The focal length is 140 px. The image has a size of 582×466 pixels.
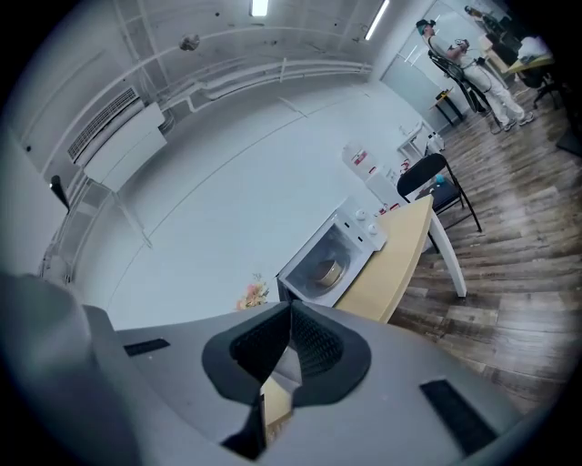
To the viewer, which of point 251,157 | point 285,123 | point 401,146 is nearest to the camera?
point 251,157

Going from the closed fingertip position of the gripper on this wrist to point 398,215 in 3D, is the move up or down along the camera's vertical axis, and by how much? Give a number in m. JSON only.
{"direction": "up", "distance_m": 0.139}

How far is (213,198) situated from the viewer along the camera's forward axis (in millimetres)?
1257

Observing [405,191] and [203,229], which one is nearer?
[405,191]

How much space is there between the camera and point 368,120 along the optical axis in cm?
197.5

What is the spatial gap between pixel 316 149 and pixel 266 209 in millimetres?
1048

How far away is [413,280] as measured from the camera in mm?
951

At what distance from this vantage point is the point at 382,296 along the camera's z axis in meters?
0.334

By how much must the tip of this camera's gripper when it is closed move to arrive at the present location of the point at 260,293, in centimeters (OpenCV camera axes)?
(-12.8, 20.5, 44.5)

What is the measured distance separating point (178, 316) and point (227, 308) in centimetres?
53.5

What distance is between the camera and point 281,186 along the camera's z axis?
4.624ft

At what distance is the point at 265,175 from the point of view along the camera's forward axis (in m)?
1.402

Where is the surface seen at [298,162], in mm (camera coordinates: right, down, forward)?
(76, -828, 1508)

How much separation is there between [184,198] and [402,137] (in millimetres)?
3885

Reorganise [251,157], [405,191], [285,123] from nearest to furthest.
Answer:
[405,191] → [251,157] → [285,123]

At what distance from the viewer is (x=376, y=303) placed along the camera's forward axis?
330 mm

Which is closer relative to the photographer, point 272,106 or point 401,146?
point 272,106

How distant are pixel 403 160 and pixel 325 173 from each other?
5.744 feet

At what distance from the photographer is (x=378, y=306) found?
31.8 cm

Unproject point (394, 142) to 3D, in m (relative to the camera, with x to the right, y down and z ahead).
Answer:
(1.934, -1.721, 1.975)

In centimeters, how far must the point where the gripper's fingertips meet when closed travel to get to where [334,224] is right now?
44.1

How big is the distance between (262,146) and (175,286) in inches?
69.61

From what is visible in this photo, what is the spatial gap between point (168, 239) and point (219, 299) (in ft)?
2.589

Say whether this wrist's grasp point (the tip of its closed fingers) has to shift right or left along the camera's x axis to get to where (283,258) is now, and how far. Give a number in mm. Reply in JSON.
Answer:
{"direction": "left", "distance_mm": 78}

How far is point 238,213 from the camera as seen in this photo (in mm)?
1277

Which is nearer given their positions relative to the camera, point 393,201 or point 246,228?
point 246,228

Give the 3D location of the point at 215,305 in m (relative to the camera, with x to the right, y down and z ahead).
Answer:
(-0.706, 0.661, 1.078)
